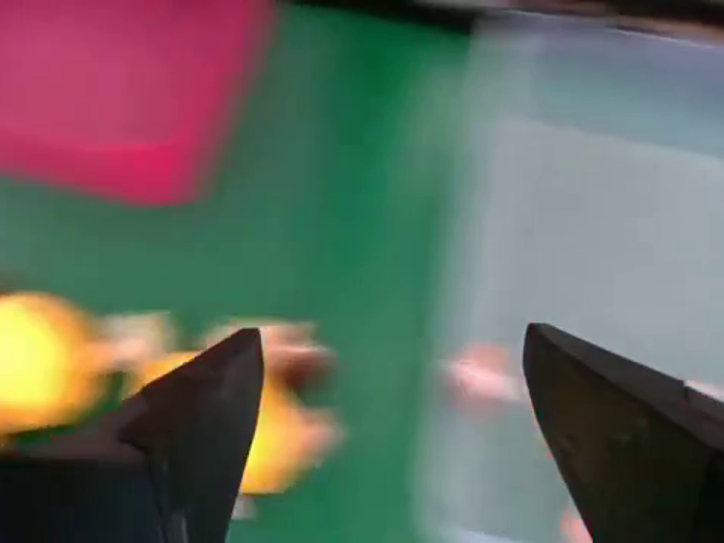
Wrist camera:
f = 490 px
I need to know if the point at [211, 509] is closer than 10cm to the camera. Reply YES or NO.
YES.
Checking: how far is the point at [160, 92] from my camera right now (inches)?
12.0in, roughly.
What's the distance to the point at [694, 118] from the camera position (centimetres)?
Estimated at 33.3cm.
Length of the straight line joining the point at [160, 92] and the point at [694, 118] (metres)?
Somewhere around 0.349m.
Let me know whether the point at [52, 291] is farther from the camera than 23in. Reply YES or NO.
NO.
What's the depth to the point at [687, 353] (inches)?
The camera is 11.1in from the point at [687, 353].
